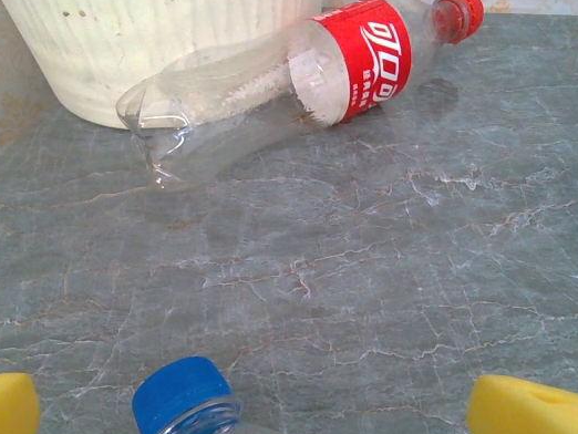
**Swinging the camera right or left: which one points it more away from the blue-capped bottle seen at (188, 411)?**
right

**Suppose the crushed red-labelled bottle seen at (324, 73) and the blue-capped bottle seen at (188, 411) were shifted, keeping their distances from the camera, so it looked straight through both. Which would be in front, the crushed red-labelled bottle seen at (324, 73) or the blue-capped bottle seen at (188, 411)?**
the blue-capped bottle

**Suppose someone at the camera is told the crushed red-labelled bottle seen at (324, 73) is leftward of the blue-capped bottle seen at (188, 411). Were they told the truth?**
no

**If the camera focused exactly on the blue-capped bottle seen at (188, 411), would the crushed red-labelled bottle seen at (324, 73) be blurred because it lies behind the focus or in front of the focus?**
behind the focus

**In an unaltered print of this photo, which half, left or right, should you tell a friend to check for the part of the cream bin seen at (153, 23)?**
left

